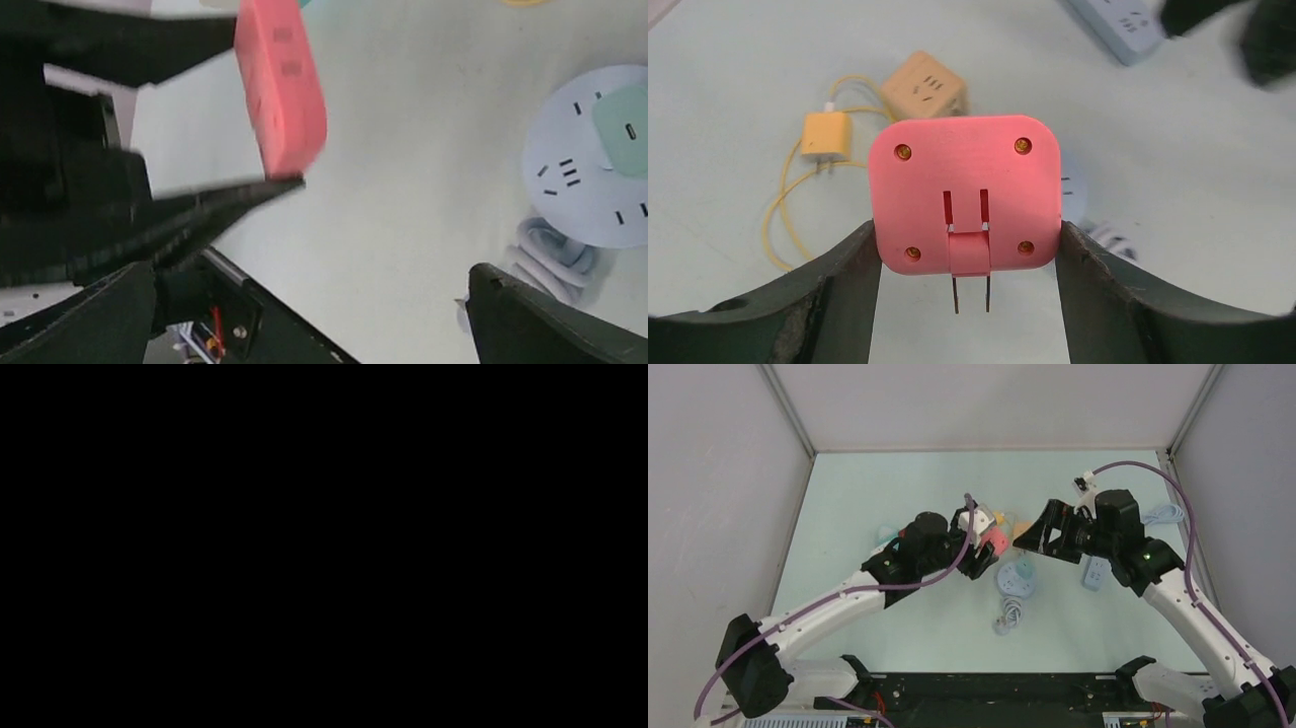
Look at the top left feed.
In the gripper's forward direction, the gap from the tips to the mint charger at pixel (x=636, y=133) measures 0.101m.
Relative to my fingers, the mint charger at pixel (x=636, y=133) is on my right.
